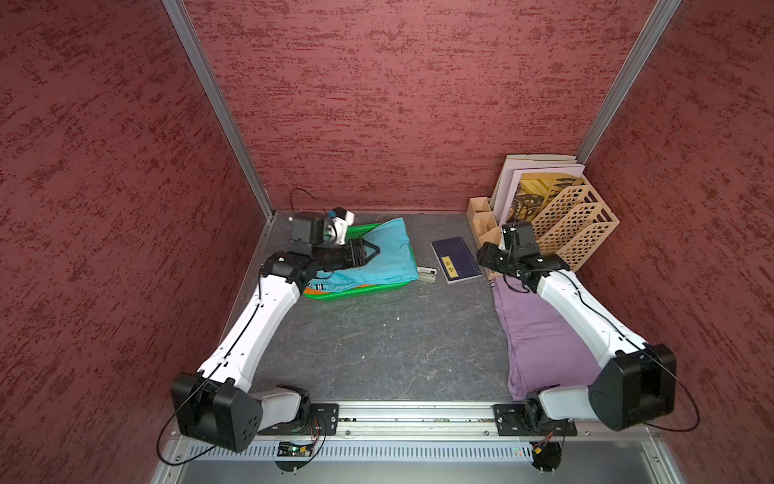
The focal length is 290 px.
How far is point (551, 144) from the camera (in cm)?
102.1
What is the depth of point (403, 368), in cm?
84.1
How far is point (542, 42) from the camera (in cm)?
77.7
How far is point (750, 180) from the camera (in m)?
0.555
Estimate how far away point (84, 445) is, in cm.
53.0
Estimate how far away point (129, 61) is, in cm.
61.0
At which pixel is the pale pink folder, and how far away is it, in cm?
(516, 165), 99.4 cm
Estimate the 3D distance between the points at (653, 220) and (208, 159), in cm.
125.5
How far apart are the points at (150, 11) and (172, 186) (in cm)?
39.1
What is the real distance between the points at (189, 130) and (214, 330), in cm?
58.4
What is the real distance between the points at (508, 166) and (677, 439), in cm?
83.3
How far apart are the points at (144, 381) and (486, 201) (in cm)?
114.9
